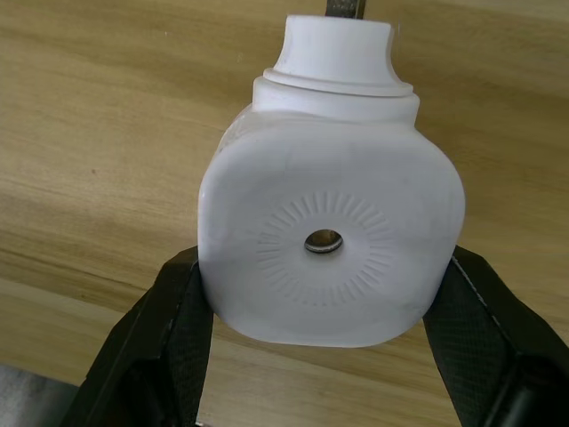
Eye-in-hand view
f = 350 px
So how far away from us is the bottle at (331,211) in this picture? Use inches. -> 2.8 in.
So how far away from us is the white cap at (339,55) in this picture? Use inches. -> 2.6 in.
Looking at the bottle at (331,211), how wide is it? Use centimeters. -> 5.2 cm.
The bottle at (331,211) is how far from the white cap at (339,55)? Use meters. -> 0.031 m.
